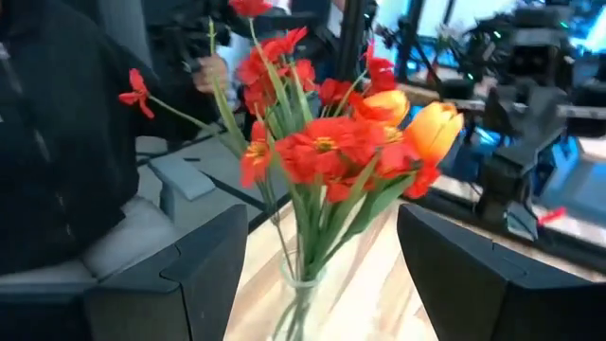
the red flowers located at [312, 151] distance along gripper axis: 9.5 cm
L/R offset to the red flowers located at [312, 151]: left by 0.3 cm
